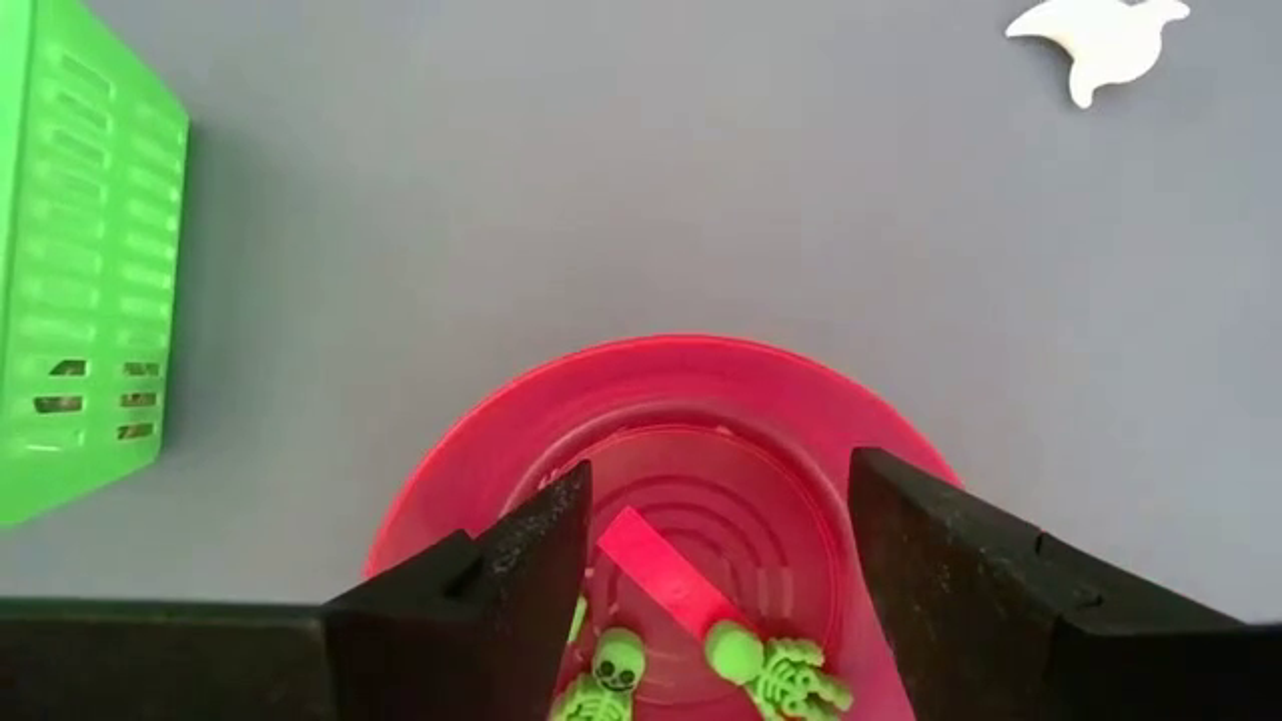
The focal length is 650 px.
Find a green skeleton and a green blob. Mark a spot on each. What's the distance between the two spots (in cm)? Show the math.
Green skeleton: at (794, 691), depth ~ 14.3 cm
Green blob: at (732, 643), depth ~ 14.3 cm
Gap across the image ~ 1.8 cm
Depth gap = 14.3 - 14.3 = 0.0 cm
Distance = sqrt(gap across the image**2 + depth gap**2) = sqrt(1.8**2 + 0.0**2) = 1.8 cm
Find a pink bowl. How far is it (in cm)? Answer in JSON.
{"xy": [714, 423], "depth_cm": 15.4}
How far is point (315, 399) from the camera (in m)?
0.161
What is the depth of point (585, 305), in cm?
16.3
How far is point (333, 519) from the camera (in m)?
0.160
